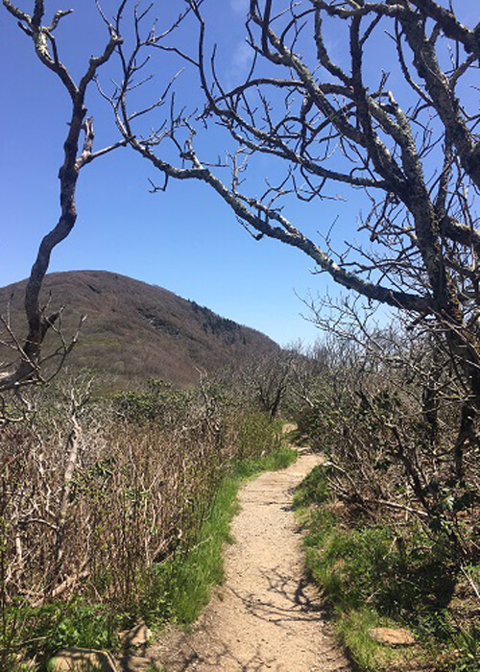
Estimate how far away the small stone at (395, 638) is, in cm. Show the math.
Edges: (369, 635), (414, 638)
Physical size ≈ 34.0 cm
Apparent size = sqrt((414 - 369)^2 + (638 - 635)^2) = 45 px
Focal length ≈ 450 px
Distance = focal length * physical size / apparent size = 450 * 34.0 / 45 = 340.0 cm
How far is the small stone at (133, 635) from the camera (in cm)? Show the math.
Edges: (121, 643), (150, 629)
Physical size ≈ 24.3 cm
Apparent size = sqrt((150 - 121)^2 + (643 - 629)^2) = 32 px
Distance = focal length * physical size / apparent size = 450 * 24.3 / 32 = 341.7 cm
